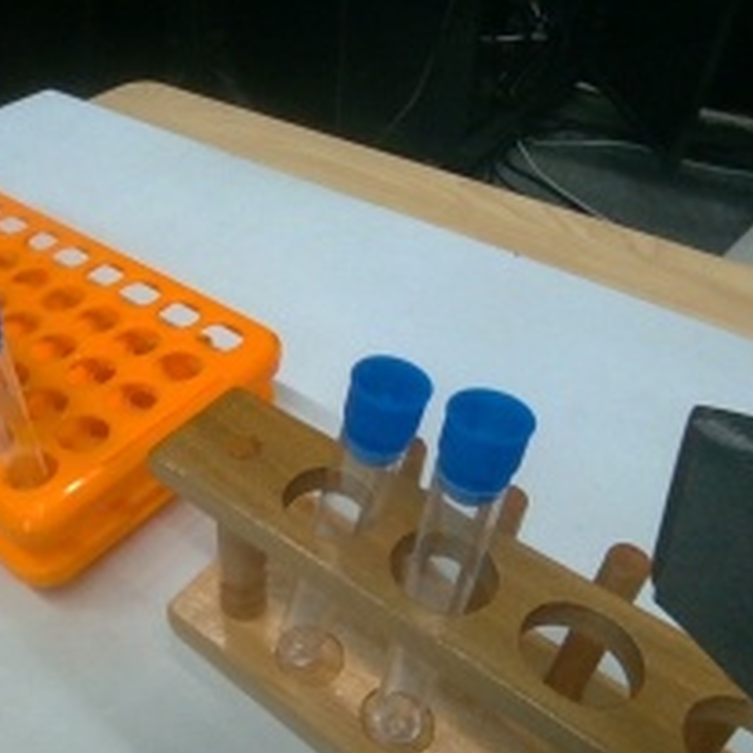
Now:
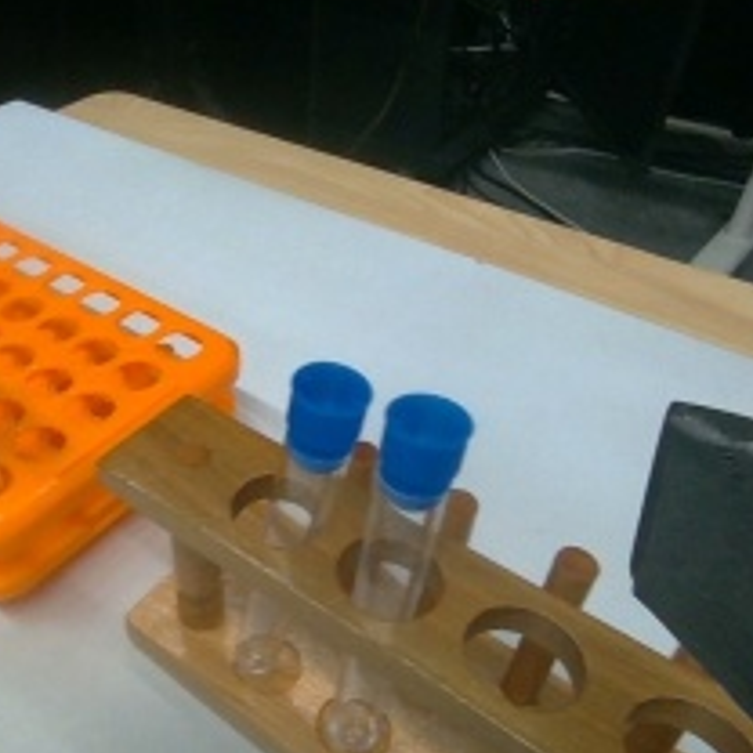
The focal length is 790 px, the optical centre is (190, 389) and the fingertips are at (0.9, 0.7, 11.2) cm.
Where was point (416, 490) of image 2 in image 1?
[478, 485]
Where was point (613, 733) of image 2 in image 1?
[673, 730]
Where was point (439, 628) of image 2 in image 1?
[494, 622]
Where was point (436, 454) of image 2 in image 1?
[496, 449]
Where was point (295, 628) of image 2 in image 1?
[340, 619]
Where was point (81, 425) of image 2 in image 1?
[123, 415]
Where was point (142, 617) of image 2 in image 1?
[185, 606]
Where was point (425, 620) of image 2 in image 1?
[479, 614]
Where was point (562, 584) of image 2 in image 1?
[614, 581]
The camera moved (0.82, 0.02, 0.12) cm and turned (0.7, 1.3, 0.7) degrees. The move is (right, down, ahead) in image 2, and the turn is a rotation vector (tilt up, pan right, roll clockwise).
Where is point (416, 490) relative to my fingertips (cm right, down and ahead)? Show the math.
Same point in image 1: (478, 485)
Lens distortion: small
With the camera's turn undone = (478, 485) rotated by (-0.7, -1.3, -0.7) degrees = (459, 491)
Disparity in x = 459 - 416 = 43 px
Pixels from centre = 459 - 190 = 269 px
Depth = (focal length * move right - pixels from centre * move ahead) / disparity = (790 * 0.82 - 269 * 0.12) / 43 = (647.8 - 32.28) / 43 = 615.52 / 43 = 14.3 cm
Right of the camera = (x - centre x) * depth / focal length = (416 - 190) * 14.3 / 790 = 4.1 cm
Down from the camera = (y - centre y) * depth / focal length = (490 - 389) * 14.3 / 790 = 1.8 cm
From the fingertips = (right, down, depth) - fingertips = (4.1, 1.8, 14.3) - (0.9, 0.7, 11.2) = (3.2, 1.1, 3.1) cm
Is that point where the fingertips would close? no
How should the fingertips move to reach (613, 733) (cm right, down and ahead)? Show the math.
Same point in image 1: (673, 730)
Lens distortion: small
With the camera's turn undone = (673, 730) rotated by (-0.7, -1.3, -0.7) degrees = (655, 731)
Disparity in x = 655 - 613 = 42 px
Pixels from centre = 655 - 190 = 465 px
Depth = (focal length * move right - pixels from centre * move ahead) / disparity = (790 * 0.82 - 465 * 0.12) / 42 = (647.8 - 55.8) / 42 = 592 / 42 = 14.1 cm
Right of the camera = (x - centre x) * depth / focal length = (613 - 190) * 14.1 / 790 = 7.5 cm
Down from the camera = (y - centre y) * depth / focal length = (733 - 389) * 14.1 / 790 = 6.1 cm
From the fingertips = (right, down, depth) - fingertips = (7.5, 6.1, 14.1) - (0.9, 0.7, 11.2) = (6.6, 5.4, 2.9) cm
Is that point where the fingertips would close? no
